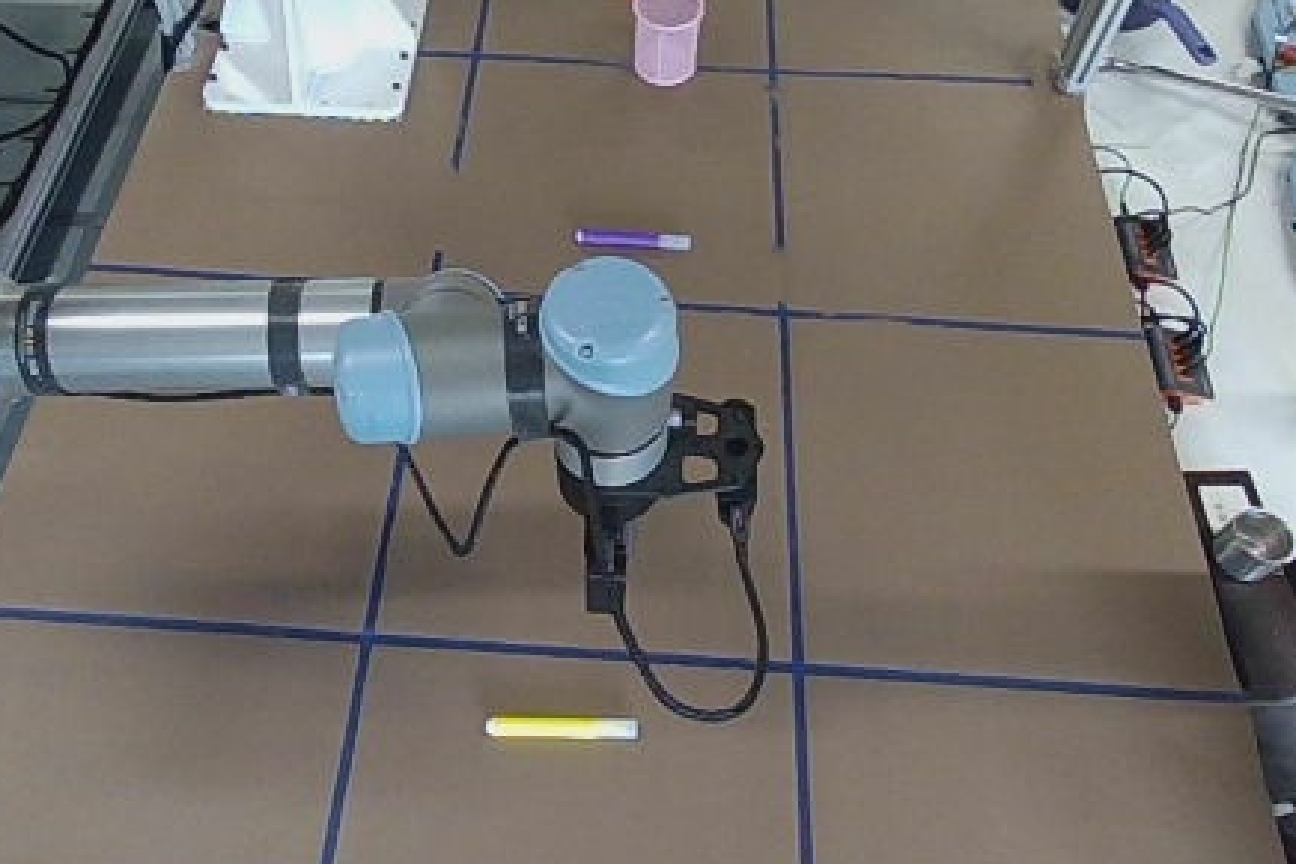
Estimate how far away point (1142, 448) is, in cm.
114.3
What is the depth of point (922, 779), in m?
0.953
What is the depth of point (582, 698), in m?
0.993
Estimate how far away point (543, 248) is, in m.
1.299
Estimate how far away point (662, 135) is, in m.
1.400
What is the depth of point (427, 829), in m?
0.931
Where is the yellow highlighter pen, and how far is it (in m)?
(585, 728), 0.973 m
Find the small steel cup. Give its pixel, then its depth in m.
(1252, 546), 1.090 m
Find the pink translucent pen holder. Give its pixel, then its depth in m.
(665, 28), 1.395 m
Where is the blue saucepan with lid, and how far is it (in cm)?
(1151, 1), 160.4 cm
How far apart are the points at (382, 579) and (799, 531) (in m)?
0.410
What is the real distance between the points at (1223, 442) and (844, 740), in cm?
63.0
